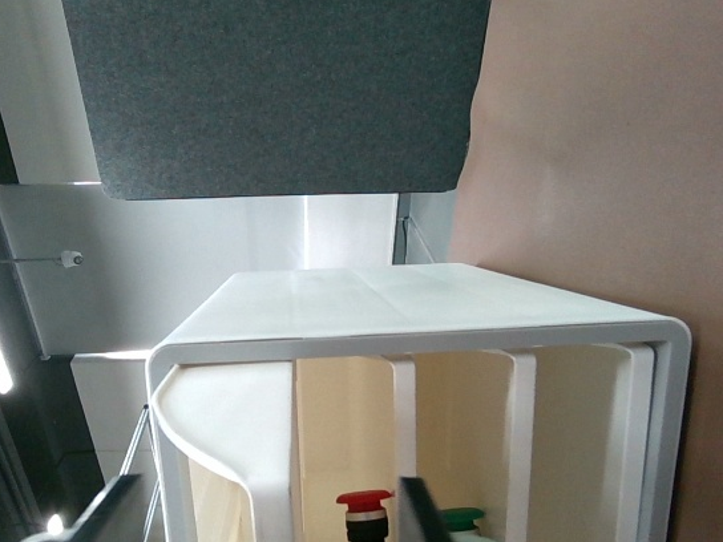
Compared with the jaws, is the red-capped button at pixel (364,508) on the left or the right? right
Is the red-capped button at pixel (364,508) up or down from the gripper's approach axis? down
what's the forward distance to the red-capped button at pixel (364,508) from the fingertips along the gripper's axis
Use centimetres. 18
